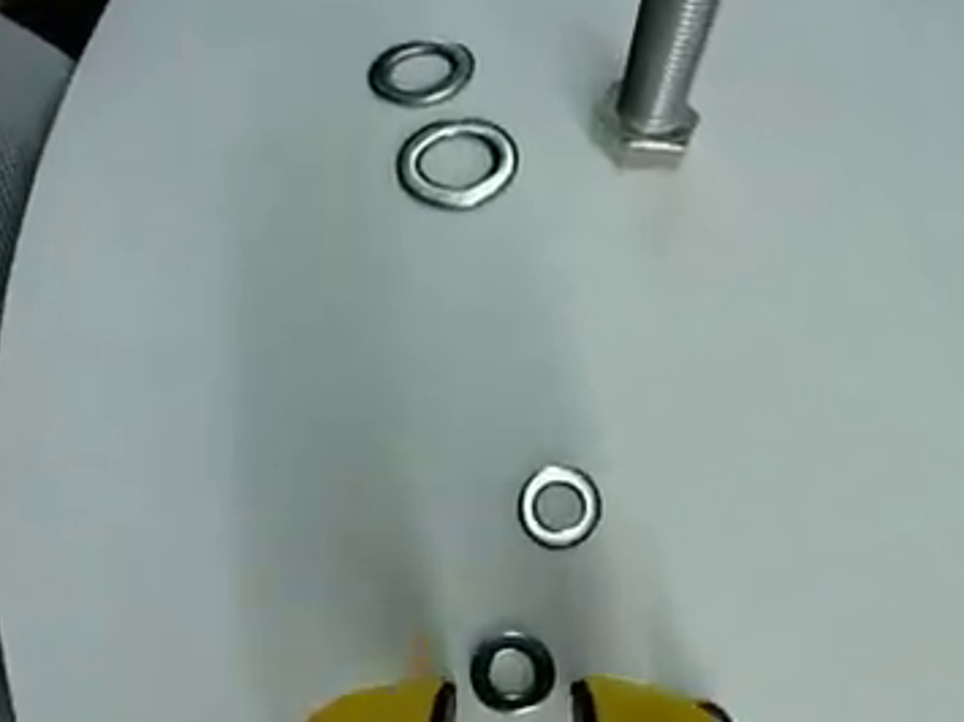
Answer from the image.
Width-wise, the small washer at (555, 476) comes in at 1.9 cm.
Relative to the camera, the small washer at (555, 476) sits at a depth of 13.5 cm.
